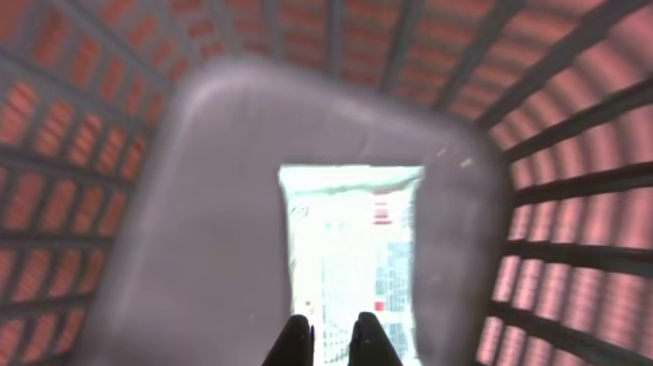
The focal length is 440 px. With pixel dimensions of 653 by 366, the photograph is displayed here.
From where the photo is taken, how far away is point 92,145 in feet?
0.757

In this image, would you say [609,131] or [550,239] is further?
[550,239]

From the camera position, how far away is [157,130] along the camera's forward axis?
0.282 metres

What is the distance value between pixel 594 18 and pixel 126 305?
290mm

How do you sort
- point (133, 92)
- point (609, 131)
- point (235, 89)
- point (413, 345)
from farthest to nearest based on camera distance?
1. point (235, 89)
2. point (413, 345)
3. point (133, 92)
4. point (609, 131)

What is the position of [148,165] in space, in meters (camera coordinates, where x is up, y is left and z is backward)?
(0.011, 0.115, -0.281)

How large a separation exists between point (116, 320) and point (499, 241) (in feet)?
0.801

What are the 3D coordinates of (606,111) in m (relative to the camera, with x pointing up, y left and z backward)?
(0.030, -0.115, -0.180)

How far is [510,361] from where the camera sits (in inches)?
8.72

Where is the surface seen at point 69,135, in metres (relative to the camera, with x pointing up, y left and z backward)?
(0.023, 0.126, -0.213)

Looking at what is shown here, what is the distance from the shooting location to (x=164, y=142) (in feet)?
0.940

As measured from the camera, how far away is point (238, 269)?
0.922 feet

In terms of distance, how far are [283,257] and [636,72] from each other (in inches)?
8.12

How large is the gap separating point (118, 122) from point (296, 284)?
0.143 m

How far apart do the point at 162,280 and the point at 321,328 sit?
10.6cm

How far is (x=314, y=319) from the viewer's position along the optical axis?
0.276 metres

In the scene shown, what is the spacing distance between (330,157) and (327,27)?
0.293ft

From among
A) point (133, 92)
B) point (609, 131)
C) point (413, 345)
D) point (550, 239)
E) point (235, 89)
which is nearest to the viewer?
point (609, 131)

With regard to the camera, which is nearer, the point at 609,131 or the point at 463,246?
the point at 609,131

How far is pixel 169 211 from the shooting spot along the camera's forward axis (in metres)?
0.286

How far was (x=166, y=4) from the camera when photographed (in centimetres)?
22.7

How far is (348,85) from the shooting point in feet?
0.921

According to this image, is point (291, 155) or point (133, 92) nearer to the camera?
point (133, 92)
